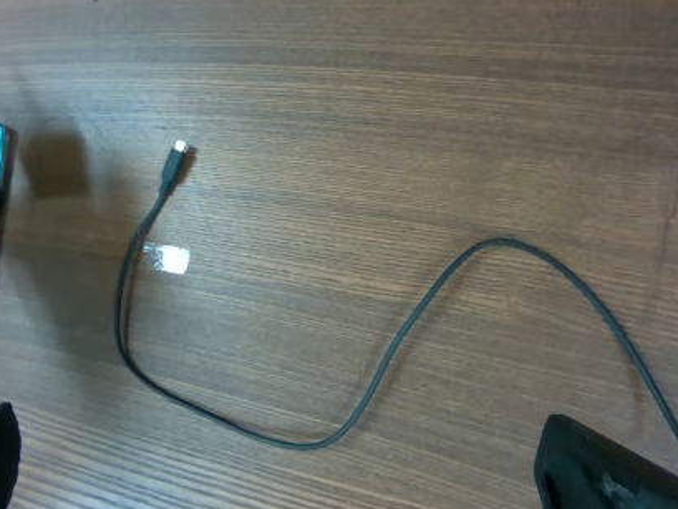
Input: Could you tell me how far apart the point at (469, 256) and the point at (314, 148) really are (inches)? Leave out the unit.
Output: 4.9
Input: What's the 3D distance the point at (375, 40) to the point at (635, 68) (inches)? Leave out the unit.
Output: 6.3
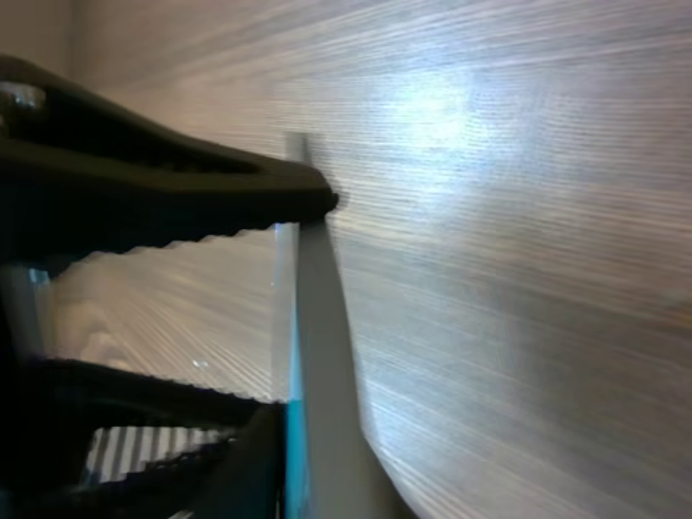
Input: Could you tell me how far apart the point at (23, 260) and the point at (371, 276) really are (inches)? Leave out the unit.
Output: 9.2
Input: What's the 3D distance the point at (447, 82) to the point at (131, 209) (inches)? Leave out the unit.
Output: 8.7
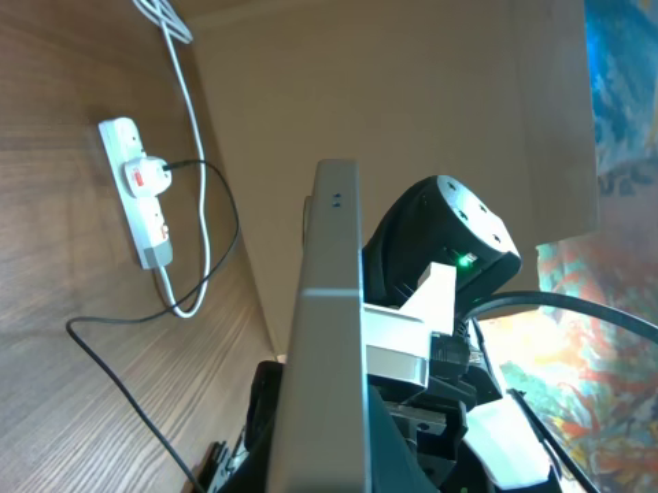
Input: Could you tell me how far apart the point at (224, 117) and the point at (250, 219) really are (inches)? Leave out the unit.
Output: 9.0
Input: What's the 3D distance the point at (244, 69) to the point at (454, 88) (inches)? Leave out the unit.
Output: 17.0
